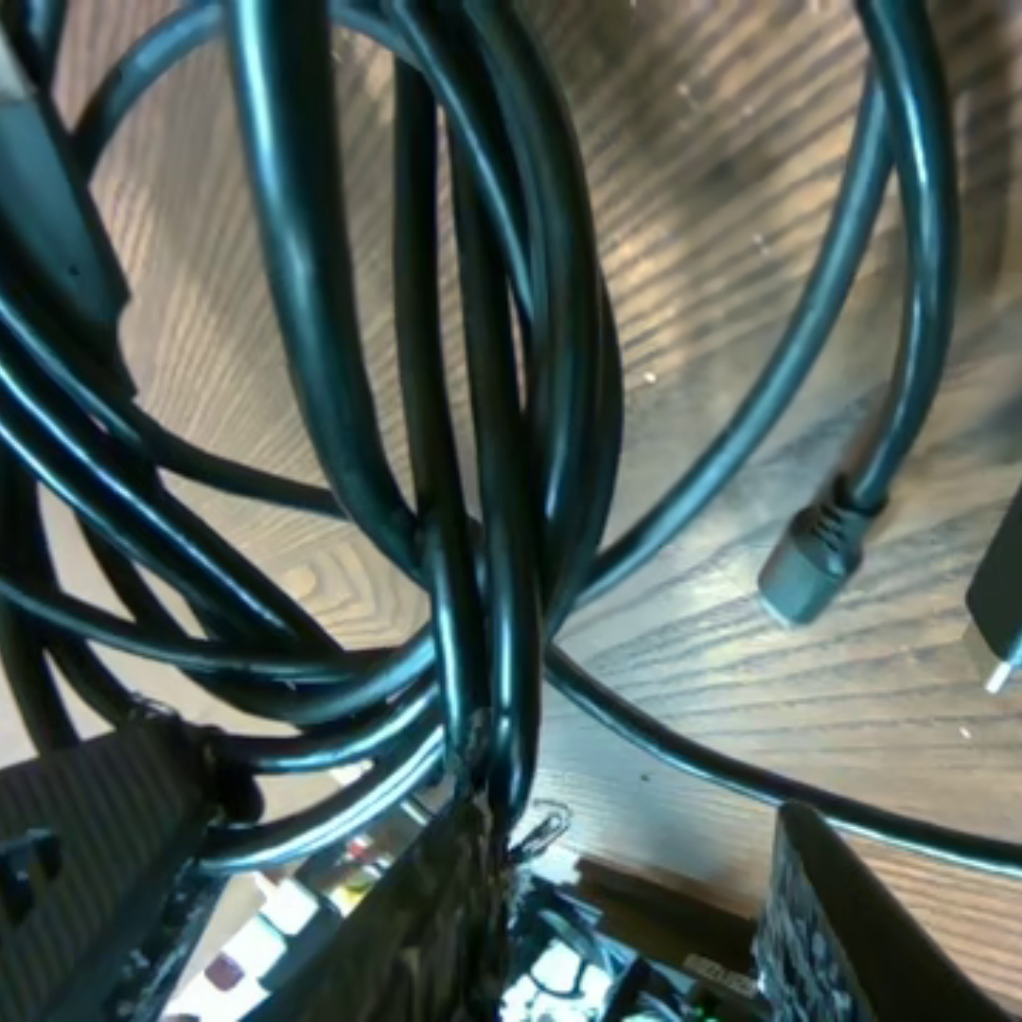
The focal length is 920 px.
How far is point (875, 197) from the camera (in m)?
0.090
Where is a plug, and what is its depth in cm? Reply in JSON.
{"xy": [813, 563], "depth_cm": 13.8}
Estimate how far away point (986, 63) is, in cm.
8.0
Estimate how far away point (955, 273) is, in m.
0.090
